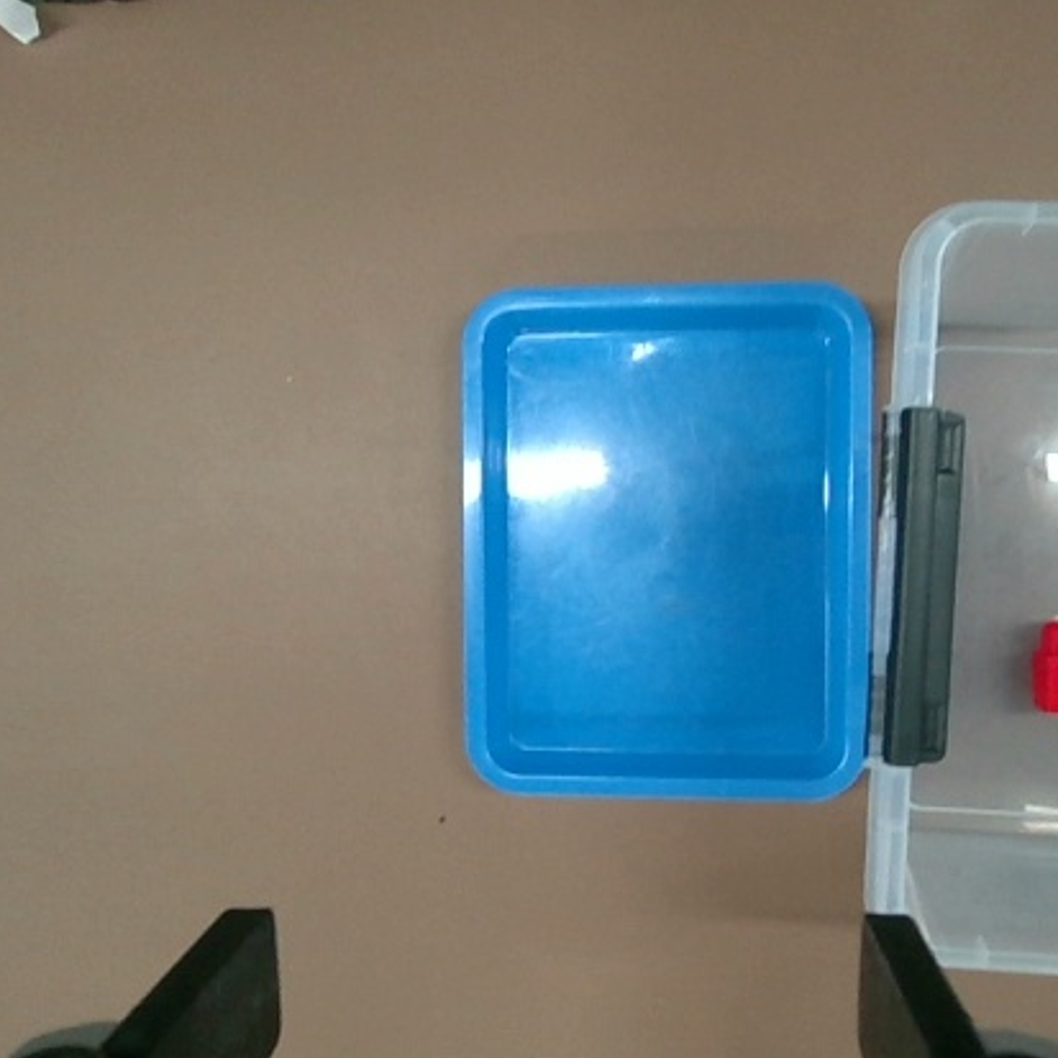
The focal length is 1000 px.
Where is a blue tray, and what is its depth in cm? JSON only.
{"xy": [669, 495], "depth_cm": 66.7}
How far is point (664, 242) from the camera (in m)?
0.657
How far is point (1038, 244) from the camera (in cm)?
49.2
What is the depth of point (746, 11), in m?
0.645
